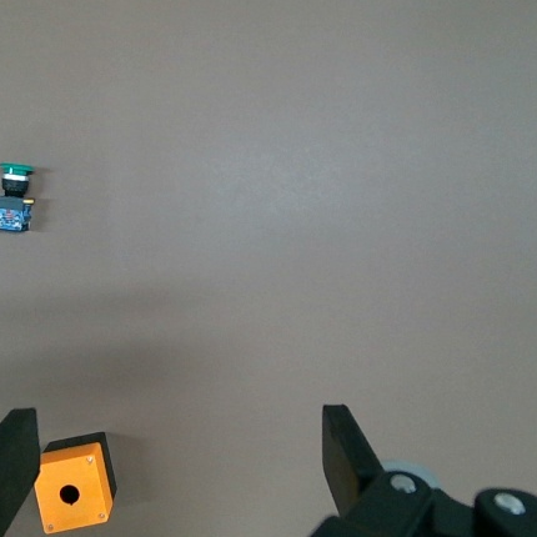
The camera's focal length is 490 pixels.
the orange box near [75, 486] distance along gripper axis (mm) = 340
lateral move to align with the orange box near [75, 486] (mm) = left by 137
Up/down (gripper camera) from the gripper's centerline to the orange box near [75, 486] = down
